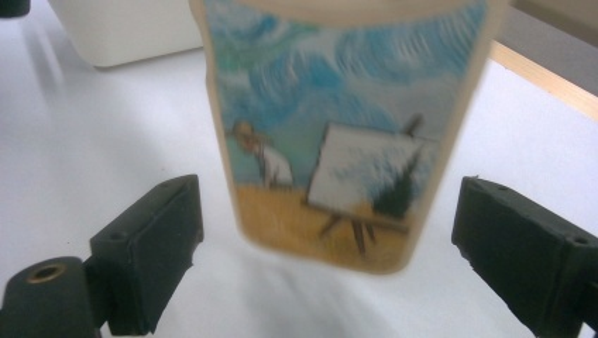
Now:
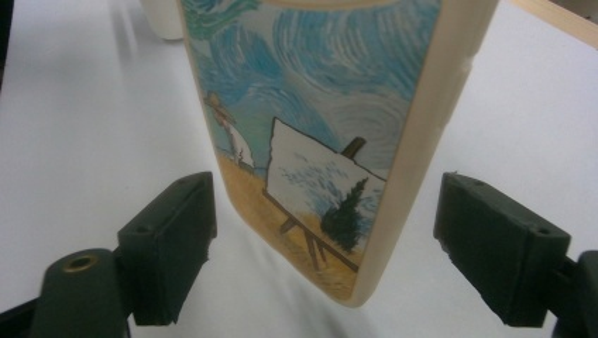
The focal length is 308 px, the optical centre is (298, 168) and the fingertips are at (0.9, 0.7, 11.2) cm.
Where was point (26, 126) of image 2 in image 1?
out of view
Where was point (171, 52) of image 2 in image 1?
[106, 81]
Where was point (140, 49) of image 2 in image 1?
[67, 78]
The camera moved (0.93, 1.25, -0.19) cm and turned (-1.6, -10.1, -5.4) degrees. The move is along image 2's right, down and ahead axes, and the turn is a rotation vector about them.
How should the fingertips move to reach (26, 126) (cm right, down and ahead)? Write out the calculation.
In image 1: out of view, so can't triangulate
Depth ≈ 22.3 cm
Right of the camera ≈ -19.9 cm
Down from the camera ≈ -3.1 cm
From the fingertips = (right, down, depth) − fingertips = (-19.9, -3.1, 22.3) − (0.9, 0.7, 11.2) = (-20.8, -3.8, 11.1) cm
Would closing now pinch that exact spot? no
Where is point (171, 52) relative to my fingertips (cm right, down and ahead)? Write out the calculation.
In image 1: (106, 81)
Lens distortion: small
Corrected for the turn = (106, 81) rotated by (1.6, 10.1, 5.4) degrees = (182, 65)
Shift in y = 65 − 52 = 13 px
Pixels from centre = 65 − 168 = -103 px
Depth = (focal length × move down − pixels from centre × move ahead) ÷ shift = (308 × 1.25 − (-103) × (-0.19)) ÷ 13 = (385 − 19.57) ÷ 13 = 365.43 ÷ 13 = 28.1 cm
Right of the camera ≈ -11.7 cm
Down from the camera ≈ -10.7 cm
From the fingertips = (right, down, depth) − fingertips = (-11.7, -10.7, 28.1) − (0.9, 0.7, 11.2) = (-12.6, -11.4, 16.9) cm
Would closing now pinch that exact spot? no
